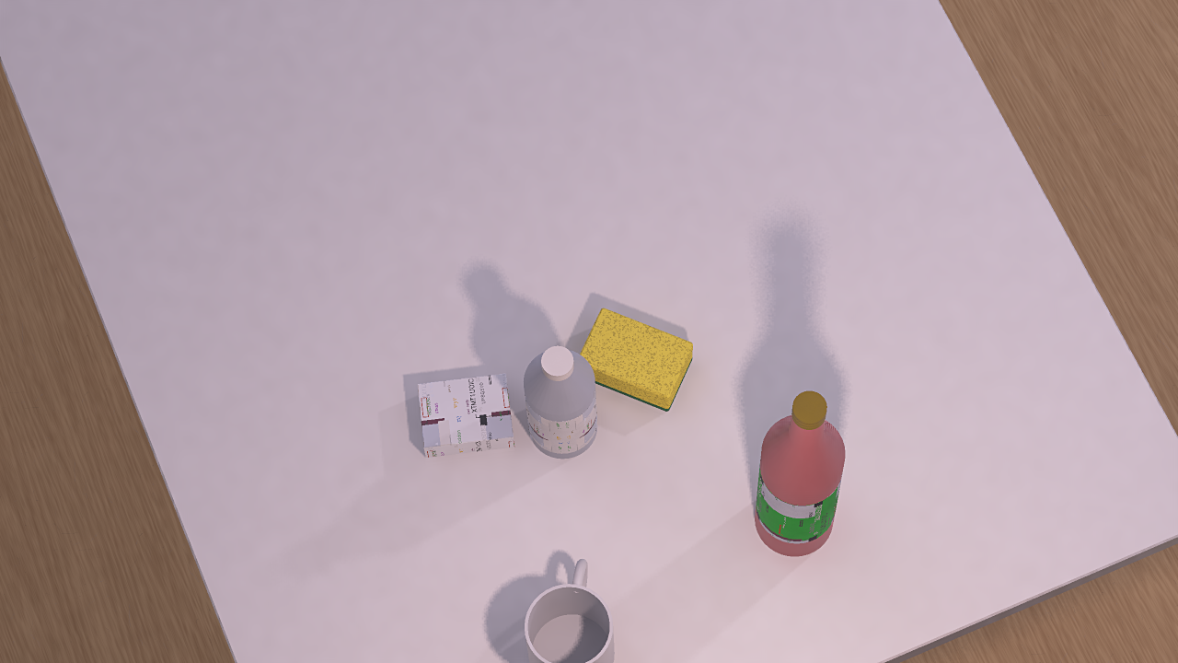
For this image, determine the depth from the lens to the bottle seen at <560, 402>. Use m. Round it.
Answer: 2.6 m.
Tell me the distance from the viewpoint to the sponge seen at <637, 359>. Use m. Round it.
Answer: 2.7 m.
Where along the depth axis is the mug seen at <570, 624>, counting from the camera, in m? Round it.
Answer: 2.6 m.
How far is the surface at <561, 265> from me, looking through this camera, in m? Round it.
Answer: 2.8 m.
